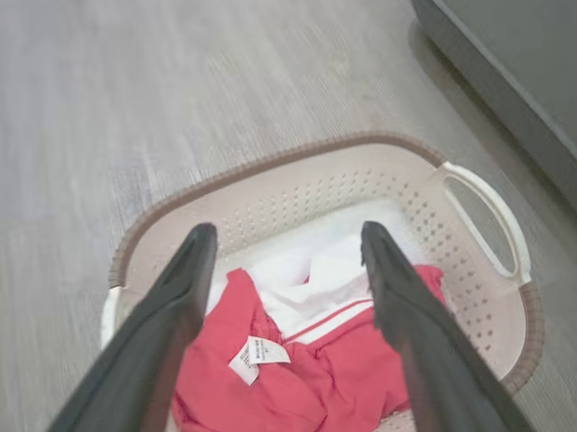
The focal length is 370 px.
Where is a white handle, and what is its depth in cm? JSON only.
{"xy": [450, 173], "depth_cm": 31.5}
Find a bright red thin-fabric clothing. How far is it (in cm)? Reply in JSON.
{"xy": [266, 425], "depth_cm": 26.9}
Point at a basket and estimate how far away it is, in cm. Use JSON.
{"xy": [276, 194], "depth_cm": 34.5}
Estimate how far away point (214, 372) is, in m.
0.291
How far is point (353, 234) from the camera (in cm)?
38.7
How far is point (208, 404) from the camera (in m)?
0.271
